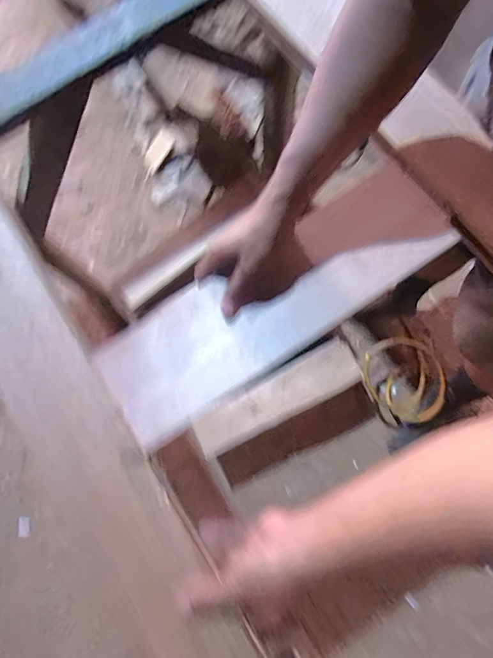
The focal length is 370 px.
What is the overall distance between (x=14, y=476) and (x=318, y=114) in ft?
4.296

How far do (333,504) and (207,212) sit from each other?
1000 mm

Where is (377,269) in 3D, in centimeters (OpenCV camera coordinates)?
(16.0, -7.2, 44.8)

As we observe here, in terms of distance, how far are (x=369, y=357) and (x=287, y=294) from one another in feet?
2.265

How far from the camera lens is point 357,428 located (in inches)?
46.39

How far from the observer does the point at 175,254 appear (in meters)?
1.143

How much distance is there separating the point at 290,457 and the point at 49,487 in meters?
0.773

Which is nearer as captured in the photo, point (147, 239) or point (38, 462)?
point (38, 462)

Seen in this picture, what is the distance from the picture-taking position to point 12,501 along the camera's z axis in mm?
1168

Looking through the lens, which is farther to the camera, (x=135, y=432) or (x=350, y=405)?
(x=350, y=405)

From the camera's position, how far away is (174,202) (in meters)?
1.402

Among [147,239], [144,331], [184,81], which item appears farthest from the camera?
[147,239]

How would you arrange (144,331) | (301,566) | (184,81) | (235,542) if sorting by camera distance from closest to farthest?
(301,566)
(235,542)
(144,331)
(184,81)

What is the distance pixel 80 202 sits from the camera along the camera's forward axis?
142.5 cm

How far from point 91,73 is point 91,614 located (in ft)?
4.423

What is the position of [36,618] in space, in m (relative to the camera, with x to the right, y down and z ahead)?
(-0.606, 0.832, 1.056)

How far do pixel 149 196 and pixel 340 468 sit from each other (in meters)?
1.180

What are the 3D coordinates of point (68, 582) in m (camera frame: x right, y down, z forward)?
(-0.533, 0.760, 1.099)

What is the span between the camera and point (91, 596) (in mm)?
1088

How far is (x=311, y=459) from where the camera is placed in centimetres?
116.8

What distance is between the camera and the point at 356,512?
1.121 feet

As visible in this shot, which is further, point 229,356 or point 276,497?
point 276,497

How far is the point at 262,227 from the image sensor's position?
0.421 m
